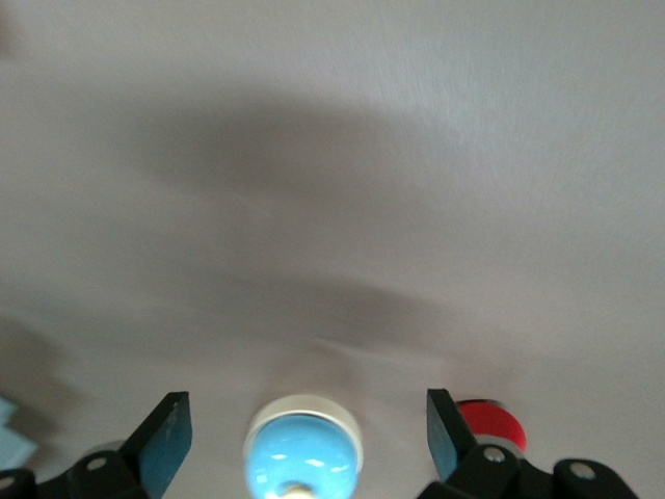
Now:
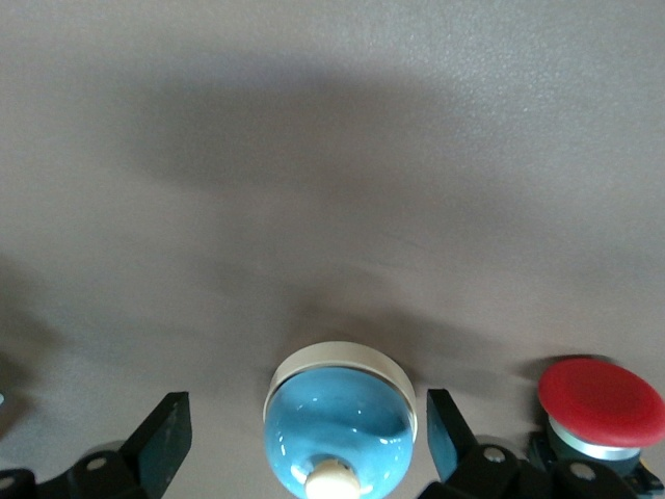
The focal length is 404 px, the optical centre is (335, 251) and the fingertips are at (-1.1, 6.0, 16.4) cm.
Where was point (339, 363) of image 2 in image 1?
[306, 412]
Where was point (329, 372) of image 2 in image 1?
[299, 419]
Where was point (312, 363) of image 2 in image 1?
[286, 411]
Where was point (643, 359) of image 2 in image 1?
[519, 401]
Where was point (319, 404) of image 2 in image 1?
[290, 443]
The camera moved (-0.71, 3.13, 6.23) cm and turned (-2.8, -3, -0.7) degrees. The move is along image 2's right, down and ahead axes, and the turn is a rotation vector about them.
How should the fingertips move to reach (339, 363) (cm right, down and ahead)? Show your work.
Same point in image 1: (306, 412)
Lens distortion: small
With the camera's turn undone = (306, 412) rotated by (2.8, 3, 0.7) degrees = (326, 389)
Parallax in y = 389 - 363 = 26 px
Pixels from centre = 389 - 251 = 138 px
Depth = (focal length * move down - pixels from centre * move ahead) / parallax = (404 * 3.13 - 138 * 6.23) / 26 = (1264.52 - 859.74) / 26 = 404.78 / 26 = 15.6 cm
Right of the camera = (x - centre x) * depth / focal length = (339 - 335) * 15.6 / 404 = 0.2 cm
Down from the camera = (y - centre y) * depth / focal length = (363 - 251) * 15.6 / 404 = 4.3 cm
From the fingertips = (right, down, depth) - fingertips = (0.2, 4.3, 15.6) - (-1.1, 6.0, 16.4) = (1.3, -1.7, -0.8) cm
Between the fingers? maybe
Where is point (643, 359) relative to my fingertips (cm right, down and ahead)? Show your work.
Same point in image 1: (519, 401)
Lens distortion: small
With the camera's turn undone = (519, 401) rotated by (2.8, 3, 0.7) degrees = (540, 385)
Parallax in x = 540 - 643 = -103 px
Pixels from centre = 540 - 335 = 205 px
Depth = (focal length * move right - pixels from centre * move ahead) / parallax = (404 * (-0.71) - 205 * 6.23) / (-103) = (-286.84 - 1277.15) / (-103) = -1563.99 / (-103) = 15.2 cm
Right of the camera: about 11.8 cm
Down from the camera: about 4.1 cm
From the fingertips = (right, down, depth) - fingertips = (11.8, 4.1, 15.2) - (-1.1, 6.0, 16.4) = (12.9, -1.9, -1.2) cm
Between the fingers? no
